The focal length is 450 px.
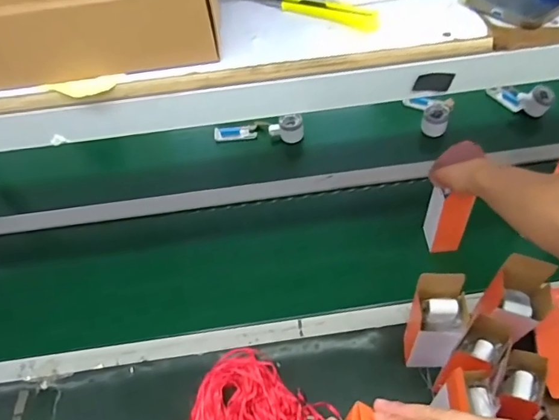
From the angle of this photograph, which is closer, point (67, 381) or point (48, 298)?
point (67, 381)

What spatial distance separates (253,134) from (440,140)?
476 mm

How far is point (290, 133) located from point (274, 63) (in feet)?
2.38

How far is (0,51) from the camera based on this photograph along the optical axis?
39.7 centimetres

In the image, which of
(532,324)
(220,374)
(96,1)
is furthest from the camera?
(220,374)

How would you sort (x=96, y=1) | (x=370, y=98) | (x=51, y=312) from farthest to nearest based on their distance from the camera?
1. (x=51, y=312)
2. (x=370, y=98)
3. (x=96, y=1)

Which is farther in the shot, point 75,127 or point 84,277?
point 84,277

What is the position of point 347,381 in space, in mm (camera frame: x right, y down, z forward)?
(120, 299, 761)

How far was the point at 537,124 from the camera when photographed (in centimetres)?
114.6

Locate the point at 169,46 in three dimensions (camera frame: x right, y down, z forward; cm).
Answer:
(-9.5, -14.2, 40.7)

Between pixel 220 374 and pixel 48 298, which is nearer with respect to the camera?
pixel 220 374

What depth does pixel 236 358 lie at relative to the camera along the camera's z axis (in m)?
0.78

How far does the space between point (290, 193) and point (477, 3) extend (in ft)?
2.13

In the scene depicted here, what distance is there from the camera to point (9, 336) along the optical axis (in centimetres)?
95.3

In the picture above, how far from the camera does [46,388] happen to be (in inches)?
32.00

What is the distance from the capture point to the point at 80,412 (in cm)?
78.3

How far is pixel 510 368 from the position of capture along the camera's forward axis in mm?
593

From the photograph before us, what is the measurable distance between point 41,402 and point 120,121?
60.8 centimetres

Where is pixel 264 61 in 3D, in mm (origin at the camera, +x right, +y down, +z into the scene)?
(-12, -134, 416)

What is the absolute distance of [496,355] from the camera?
1.978ft

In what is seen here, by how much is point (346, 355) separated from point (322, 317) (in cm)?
9.0

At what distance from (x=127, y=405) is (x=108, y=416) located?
0.04 metres

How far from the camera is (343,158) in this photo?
3.831 feet
